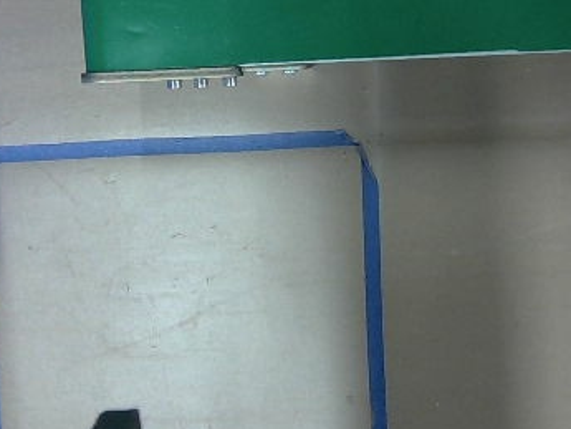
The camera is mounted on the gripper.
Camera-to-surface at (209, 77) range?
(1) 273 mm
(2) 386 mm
2
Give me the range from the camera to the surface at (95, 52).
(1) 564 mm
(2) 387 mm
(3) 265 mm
2
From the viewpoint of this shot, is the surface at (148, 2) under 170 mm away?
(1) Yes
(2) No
2
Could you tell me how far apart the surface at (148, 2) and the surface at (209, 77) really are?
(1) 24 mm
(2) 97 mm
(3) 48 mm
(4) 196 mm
3
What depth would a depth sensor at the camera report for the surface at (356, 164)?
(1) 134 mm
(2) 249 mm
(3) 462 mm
3
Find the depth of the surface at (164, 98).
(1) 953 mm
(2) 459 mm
2
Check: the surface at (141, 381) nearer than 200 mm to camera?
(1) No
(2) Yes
1
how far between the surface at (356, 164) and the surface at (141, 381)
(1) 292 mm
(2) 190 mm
2
